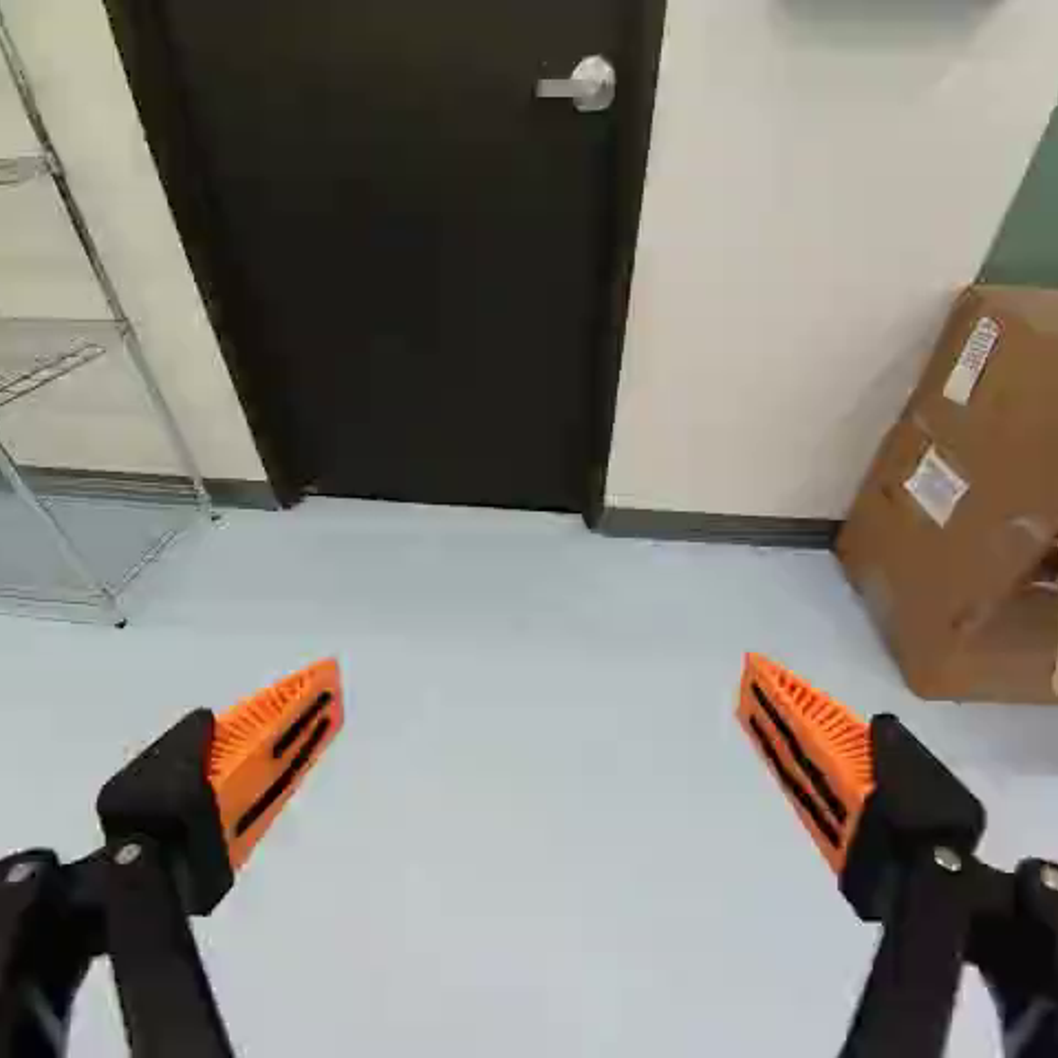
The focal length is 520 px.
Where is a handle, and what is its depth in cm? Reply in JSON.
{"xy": [583, 84], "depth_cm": 94.7}
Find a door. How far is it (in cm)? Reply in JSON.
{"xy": [391, 245], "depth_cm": 117.7}
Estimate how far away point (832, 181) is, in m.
0.967
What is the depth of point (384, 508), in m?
1.580
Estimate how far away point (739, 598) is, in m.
1.312
